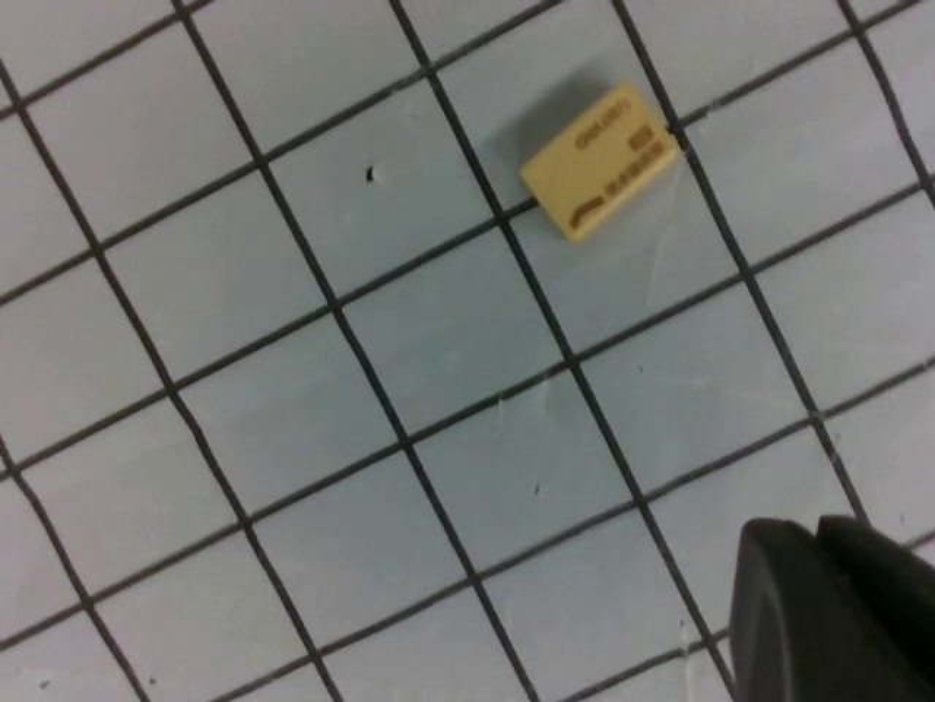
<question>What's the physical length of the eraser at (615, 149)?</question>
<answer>The physical length of the eraser at (615, 149) comes to roughly 34 mm.</answer>
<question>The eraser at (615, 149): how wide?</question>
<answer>The real-world width of the eraser at (615, 149) is close to 22 mm.</answer>
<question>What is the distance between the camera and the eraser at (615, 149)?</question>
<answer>In this image, the depth of the eraser at (615, 149) is roughly 210 mm.</answer>
